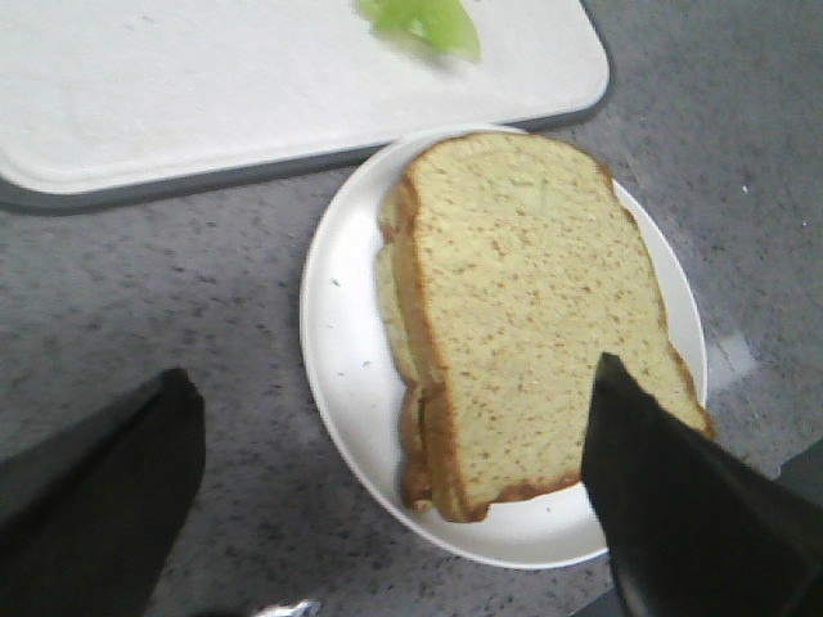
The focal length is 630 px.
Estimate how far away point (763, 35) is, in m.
0.428
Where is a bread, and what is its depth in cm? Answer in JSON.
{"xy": [516, 273], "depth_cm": 23.7}
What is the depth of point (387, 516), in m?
0.229
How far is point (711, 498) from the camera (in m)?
0.077
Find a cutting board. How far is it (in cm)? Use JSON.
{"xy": [124, 93], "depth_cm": 24.1}
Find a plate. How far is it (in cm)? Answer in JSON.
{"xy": [553, 530], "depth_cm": 24.3}
